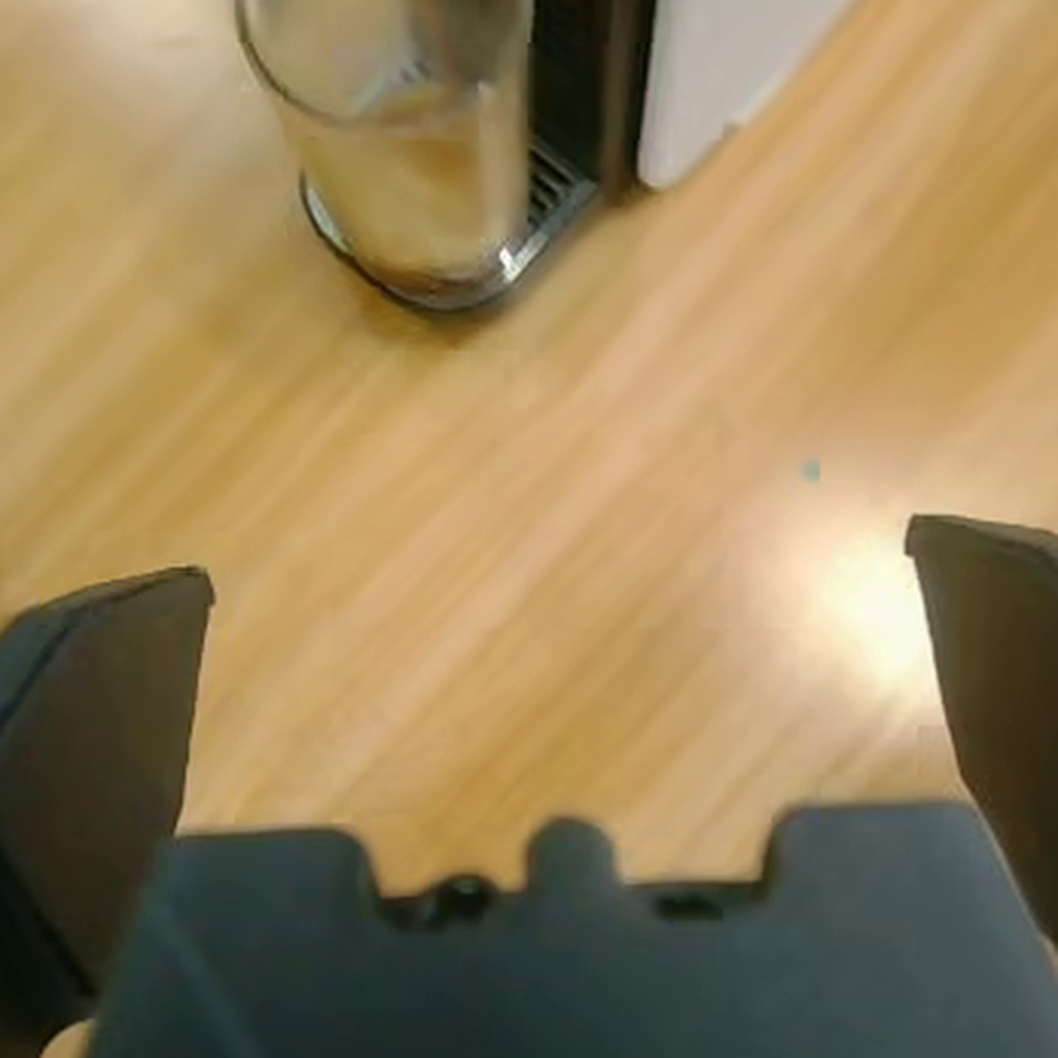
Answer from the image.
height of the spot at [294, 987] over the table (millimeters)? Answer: Around 254 millimetres
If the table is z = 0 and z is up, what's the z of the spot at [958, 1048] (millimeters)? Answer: Around 258 millimetres
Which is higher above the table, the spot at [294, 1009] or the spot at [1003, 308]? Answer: The spot at [294, 1009]
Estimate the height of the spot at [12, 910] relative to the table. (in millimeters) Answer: Around 224 millimetres
